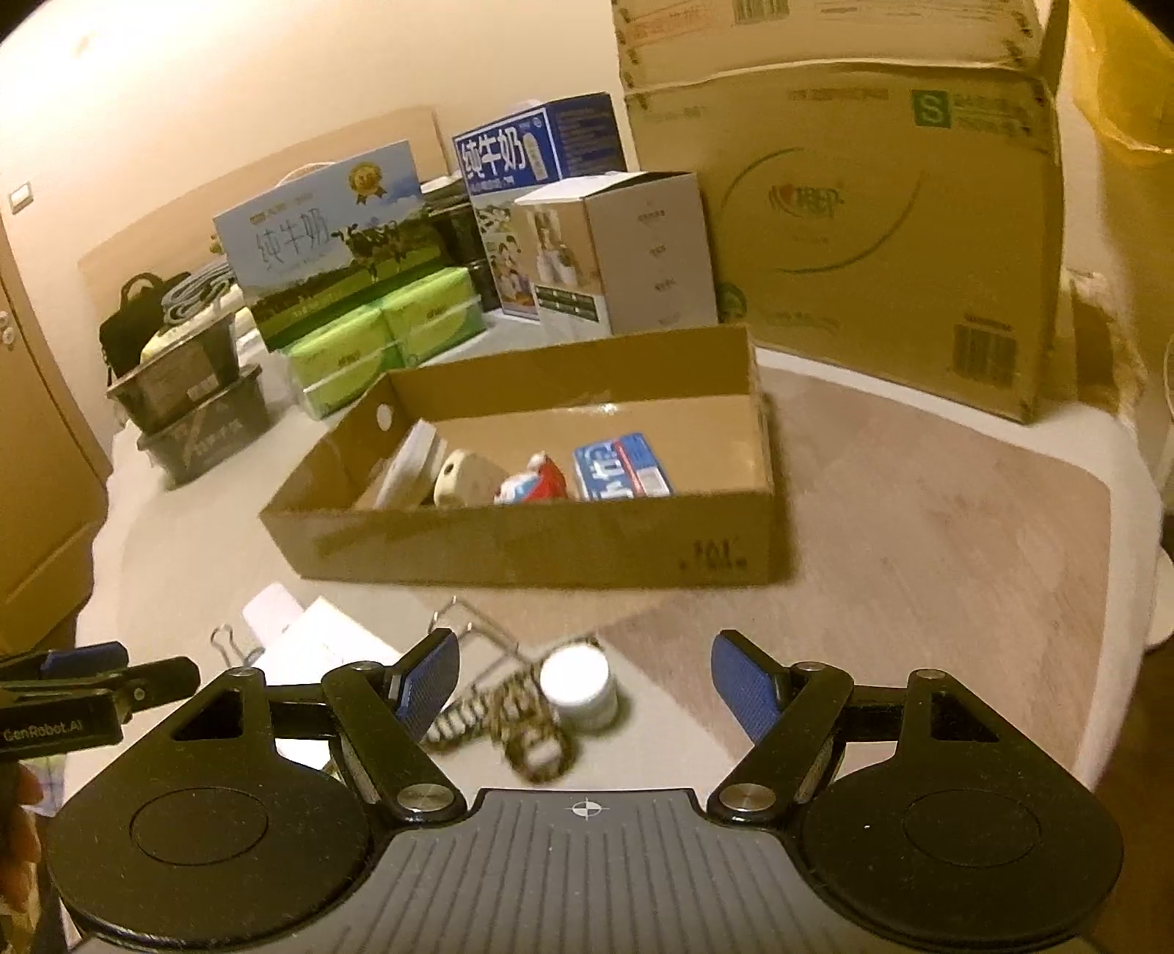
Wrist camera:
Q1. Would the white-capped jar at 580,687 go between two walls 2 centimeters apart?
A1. no

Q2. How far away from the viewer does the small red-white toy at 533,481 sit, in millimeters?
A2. 328 millimeters

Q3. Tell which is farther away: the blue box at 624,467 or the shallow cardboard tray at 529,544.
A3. the blue box

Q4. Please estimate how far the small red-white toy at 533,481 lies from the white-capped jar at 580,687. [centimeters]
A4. 14.0 centimeters

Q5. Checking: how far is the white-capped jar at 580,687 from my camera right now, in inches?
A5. 8.9 inches

